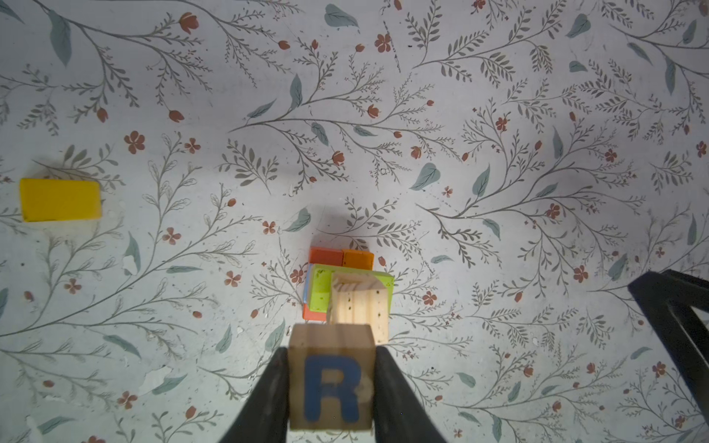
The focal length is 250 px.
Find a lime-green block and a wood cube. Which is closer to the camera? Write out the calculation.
Lime-green block: at (321, 271), depth ≈ 17.6 cm
Wood cube: at (358, 291), depth ≈ 13.6 cm
Comparison: 13.6 < 17.6
Closer to the camera: wood cube
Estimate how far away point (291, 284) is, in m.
0.234
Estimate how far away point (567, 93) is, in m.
0.265
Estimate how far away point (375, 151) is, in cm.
23.9
